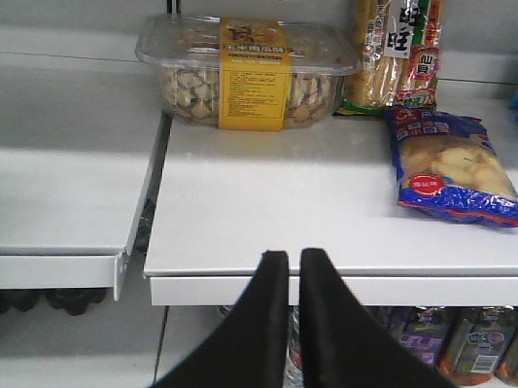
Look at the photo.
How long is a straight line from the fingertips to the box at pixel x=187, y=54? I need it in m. 0.421
